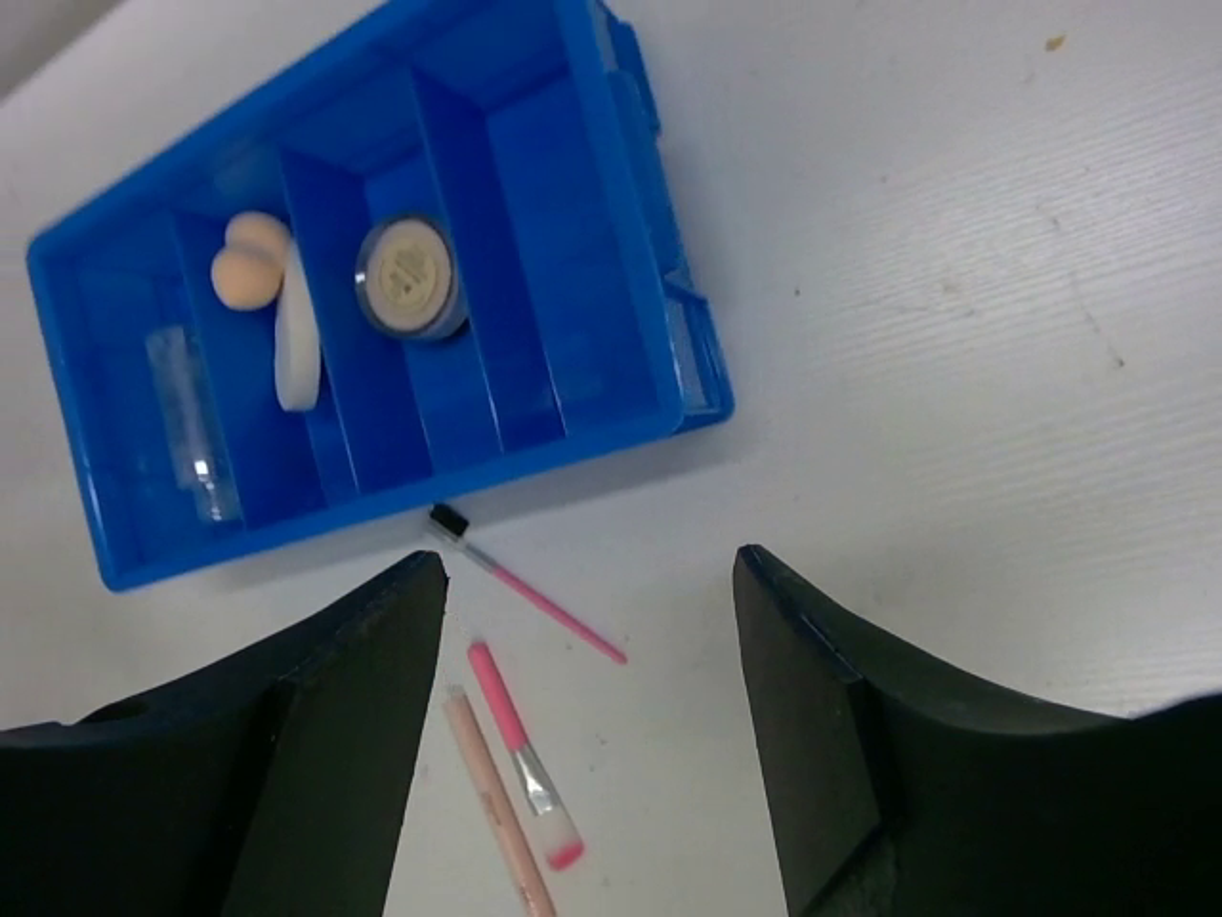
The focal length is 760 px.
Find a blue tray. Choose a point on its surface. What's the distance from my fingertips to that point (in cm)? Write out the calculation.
Where the fingertips would meet: at (588, 562), depth ≈ 14.9 cm
Blue tray: at (499, 119), depth ≈ 37.0 cm
Ahead = object depth − fingertip depth = 37.0 − 14.9 = 22.1 cm
Right of the fingertips ≈ -5.2 cm
Down from the fingertips ≈ -18.9 cm
Distance = √(ahead² + right² + down²) = √(22.1² + (-5.2)² + (-18.9)²) = 29.5 cm
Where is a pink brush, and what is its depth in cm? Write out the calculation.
Pixel: (562, 845)
Edge pixels: (485, 645), (570, 864)
Span in the image = √((570 − 485)² + (864 − 645)²) = 235 px
Real span ≈ 12.2 cm
Depth = focal length × real span / span in the image = 760 × 12.2 / 235 = 39.5 cm
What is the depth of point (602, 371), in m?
0.360
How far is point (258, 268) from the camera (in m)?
0.395
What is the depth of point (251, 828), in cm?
7.1
